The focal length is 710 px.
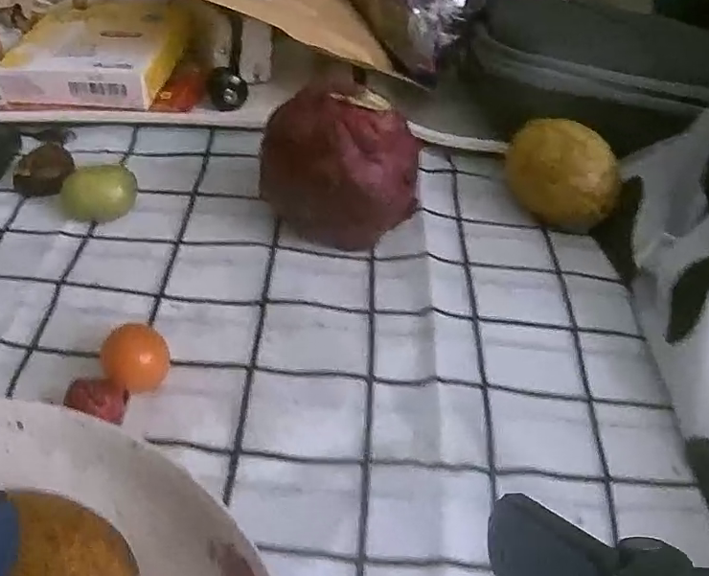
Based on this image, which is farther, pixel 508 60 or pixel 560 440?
pixel 508 60

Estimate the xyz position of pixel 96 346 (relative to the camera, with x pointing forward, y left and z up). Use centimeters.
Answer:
(28.2, 10.6, -2.4)

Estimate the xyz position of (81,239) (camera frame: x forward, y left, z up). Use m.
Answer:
(0.335, 0.133, 0.025)

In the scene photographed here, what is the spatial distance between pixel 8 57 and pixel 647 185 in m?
0.405

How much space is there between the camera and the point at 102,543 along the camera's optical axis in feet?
0.574

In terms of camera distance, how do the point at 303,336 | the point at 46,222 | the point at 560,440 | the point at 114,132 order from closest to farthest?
the point at 560,440, the point at 303,336, the point at 46,222, the point at 114,132

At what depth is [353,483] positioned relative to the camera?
24.4 centimetres

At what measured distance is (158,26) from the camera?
0.450 metres

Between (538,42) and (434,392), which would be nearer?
(434,392)

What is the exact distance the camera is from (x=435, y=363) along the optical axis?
290 millimetres

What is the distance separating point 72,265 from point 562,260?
0.239 m

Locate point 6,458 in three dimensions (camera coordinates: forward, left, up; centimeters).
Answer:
(21.1, 11.3, -5.6)

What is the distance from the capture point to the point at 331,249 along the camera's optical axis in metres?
0.345

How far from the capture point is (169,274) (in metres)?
0.321

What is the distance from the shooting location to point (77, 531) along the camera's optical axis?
0.571 feet

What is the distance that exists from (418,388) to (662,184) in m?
0.192

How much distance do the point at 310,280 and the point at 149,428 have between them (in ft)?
0.346

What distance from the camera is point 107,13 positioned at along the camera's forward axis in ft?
1.518

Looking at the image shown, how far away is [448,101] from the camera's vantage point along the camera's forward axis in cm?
44.1

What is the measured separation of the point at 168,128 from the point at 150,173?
0.046m

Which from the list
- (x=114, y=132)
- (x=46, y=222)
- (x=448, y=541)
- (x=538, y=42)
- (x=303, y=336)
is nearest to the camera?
(x=448, y=541)

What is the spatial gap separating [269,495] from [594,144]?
0.783ft

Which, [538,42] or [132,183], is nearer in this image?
[132,183]
